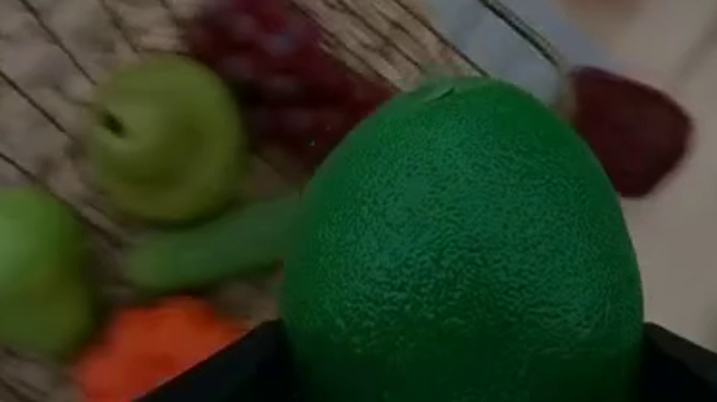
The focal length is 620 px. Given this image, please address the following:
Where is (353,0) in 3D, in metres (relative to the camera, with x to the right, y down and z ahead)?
(-0.002, -0.121, 0.388)

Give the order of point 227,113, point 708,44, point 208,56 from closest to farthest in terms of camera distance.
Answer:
point 227,113 < point 208,56 < point 708,44

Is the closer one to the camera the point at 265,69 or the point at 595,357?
the point at 595,357

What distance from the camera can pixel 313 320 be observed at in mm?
94

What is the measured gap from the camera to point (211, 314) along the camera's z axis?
0.291 m

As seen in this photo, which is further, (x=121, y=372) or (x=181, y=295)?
(x=181, y=295)

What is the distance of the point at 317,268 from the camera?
0.314ft

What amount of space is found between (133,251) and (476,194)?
0.249 metres

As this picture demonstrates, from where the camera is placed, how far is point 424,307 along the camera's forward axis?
0.283ft

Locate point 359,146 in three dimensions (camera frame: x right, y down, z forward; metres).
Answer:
(0.000, -0.009, 0.101)

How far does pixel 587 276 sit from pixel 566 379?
15 mm

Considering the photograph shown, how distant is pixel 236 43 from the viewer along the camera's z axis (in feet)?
1.042

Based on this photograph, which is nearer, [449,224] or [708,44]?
[449,224]

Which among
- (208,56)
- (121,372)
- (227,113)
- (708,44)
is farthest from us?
(708,44)

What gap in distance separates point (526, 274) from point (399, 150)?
2.7 cm

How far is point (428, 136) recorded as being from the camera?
9.6 centimetres

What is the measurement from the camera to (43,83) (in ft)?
1.161

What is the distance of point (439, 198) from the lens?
9.0 centimetres

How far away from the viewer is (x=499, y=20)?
0.410 meters

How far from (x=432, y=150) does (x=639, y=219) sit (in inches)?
13.53

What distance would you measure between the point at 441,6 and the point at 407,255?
0.349 metres

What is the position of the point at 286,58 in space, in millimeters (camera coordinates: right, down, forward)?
(-35, -70, 317)

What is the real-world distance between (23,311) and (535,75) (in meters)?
0.318
